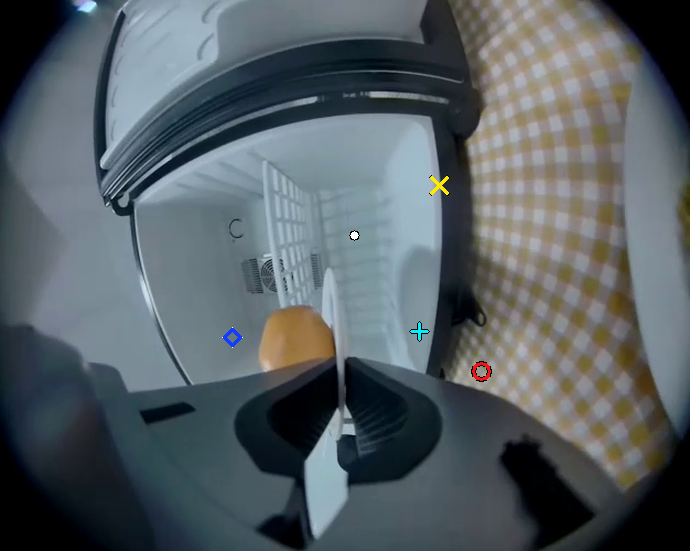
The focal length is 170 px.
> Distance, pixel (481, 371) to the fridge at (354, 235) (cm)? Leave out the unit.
31.1
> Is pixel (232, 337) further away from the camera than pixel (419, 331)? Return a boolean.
true
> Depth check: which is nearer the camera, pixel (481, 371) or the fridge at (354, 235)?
pixel (481, 371)
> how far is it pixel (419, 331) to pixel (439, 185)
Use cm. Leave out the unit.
16.5
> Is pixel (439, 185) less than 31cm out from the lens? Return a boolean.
true
